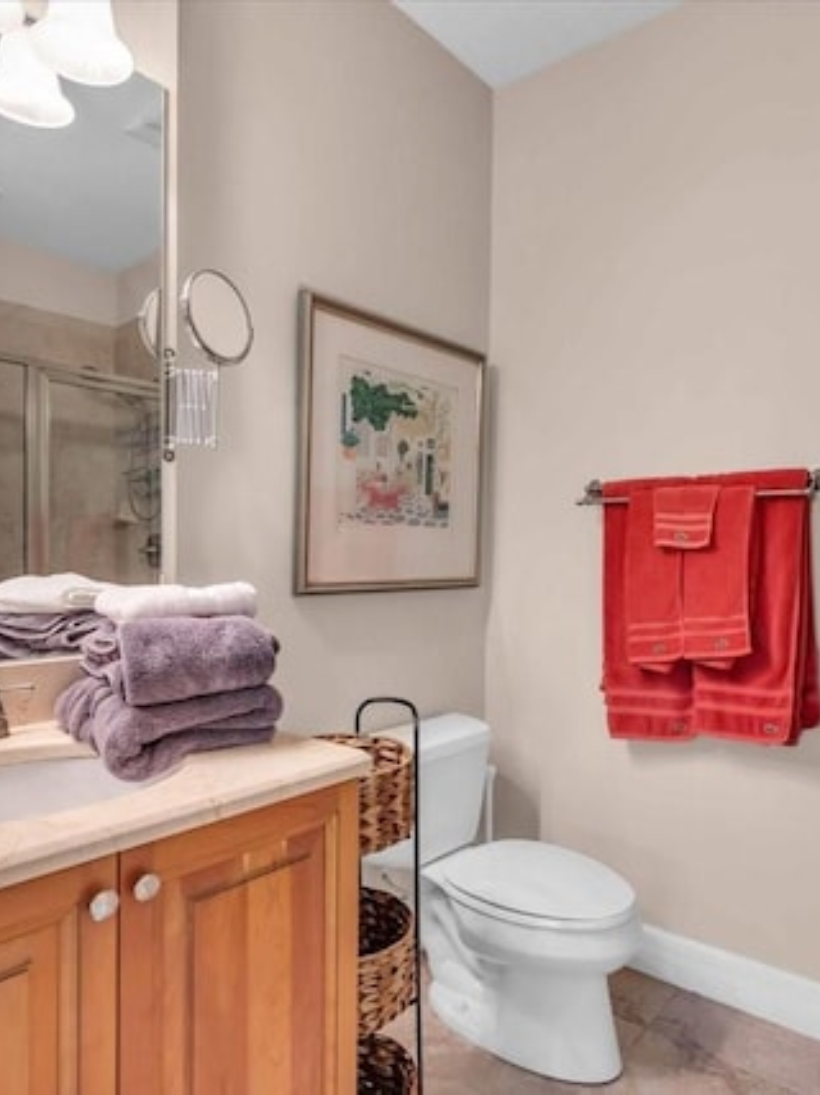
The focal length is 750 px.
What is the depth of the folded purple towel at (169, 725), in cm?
113.3
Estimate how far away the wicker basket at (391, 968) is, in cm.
127.4
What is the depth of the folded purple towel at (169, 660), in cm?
113.2
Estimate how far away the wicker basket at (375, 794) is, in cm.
129.2
